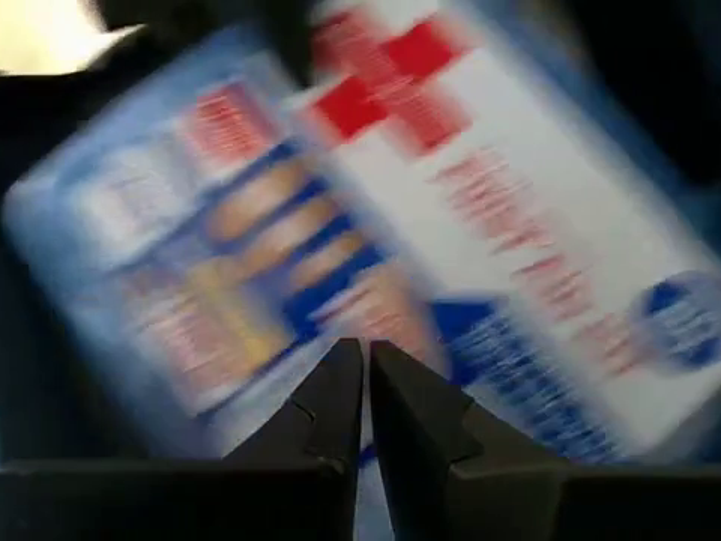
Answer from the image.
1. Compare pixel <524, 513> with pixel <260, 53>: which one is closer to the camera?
pixel <524, 513>
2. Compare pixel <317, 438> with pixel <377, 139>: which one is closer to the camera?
pixel <317, 438>
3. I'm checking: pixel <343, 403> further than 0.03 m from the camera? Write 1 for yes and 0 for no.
1
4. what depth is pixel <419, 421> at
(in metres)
0.068
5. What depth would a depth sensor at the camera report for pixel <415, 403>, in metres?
0.073
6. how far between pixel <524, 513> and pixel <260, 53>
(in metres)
0.128
